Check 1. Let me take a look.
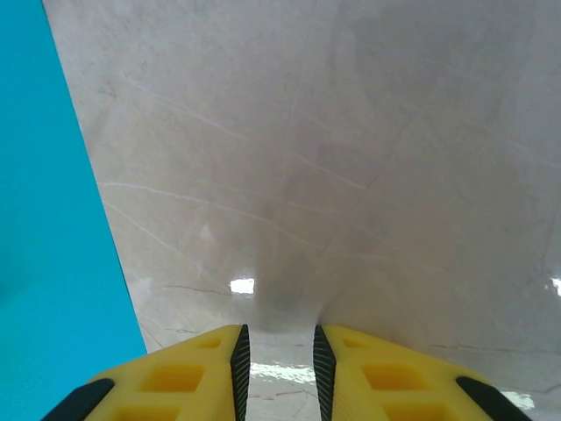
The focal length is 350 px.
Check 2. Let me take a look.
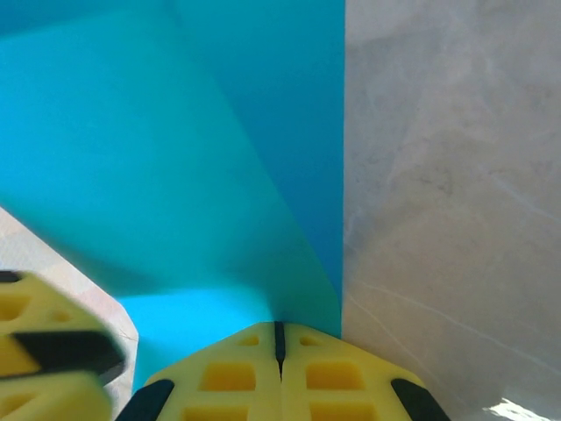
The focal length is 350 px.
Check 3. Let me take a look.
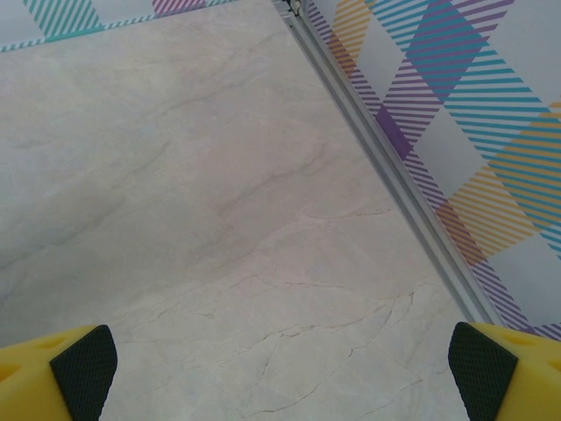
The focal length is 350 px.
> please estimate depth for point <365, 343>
0.363 metres
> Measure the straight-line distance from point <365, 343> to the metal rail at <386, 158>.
0.261 metres
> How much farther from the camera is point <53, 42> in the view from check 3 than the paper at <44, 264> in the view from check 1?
0.413 metres
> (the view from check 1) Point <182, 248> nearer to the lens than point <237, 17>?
Nope
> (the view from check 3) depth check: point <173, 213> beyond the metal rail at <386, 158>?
Nope
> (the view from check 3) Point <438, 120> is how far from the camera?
0.428 metres
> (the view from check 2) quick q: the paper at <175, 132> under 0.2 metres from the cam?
Yep
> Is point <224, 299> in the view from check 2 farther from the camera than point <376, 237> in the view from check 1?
Yep
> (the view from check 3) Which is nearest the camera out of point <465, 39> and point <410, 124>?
Point <465, 39>
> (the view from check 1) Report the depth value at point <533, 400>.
0.077 metres
